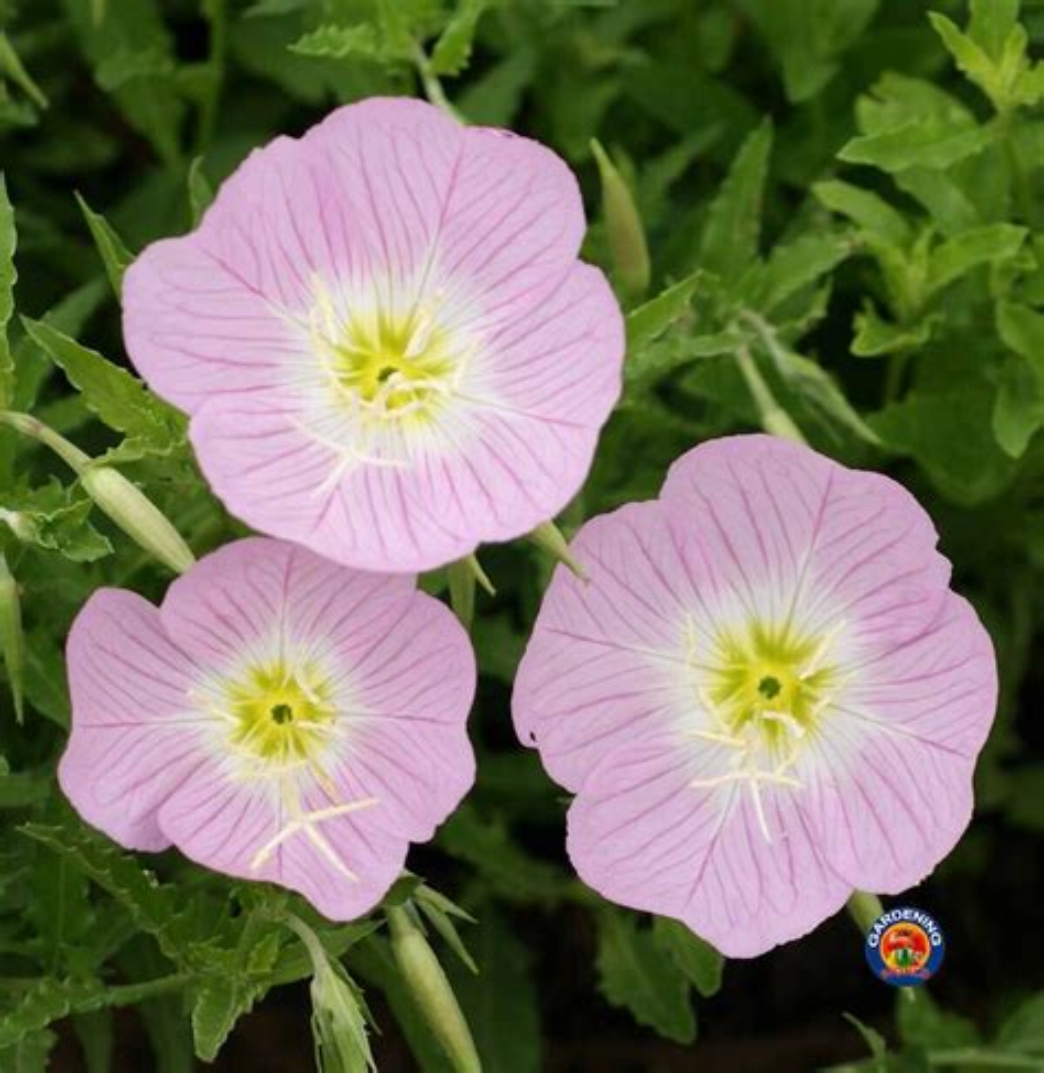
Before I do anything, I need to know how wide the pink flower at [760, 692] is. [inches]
2.0
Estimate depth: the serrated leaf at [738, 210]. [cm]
40.3
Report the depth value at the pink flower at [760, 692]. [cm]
35.1
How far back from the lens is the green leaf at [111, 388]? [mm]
338
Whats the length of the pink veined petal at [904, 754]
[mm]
32
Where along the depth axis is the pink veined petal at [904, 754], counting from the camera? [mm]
344
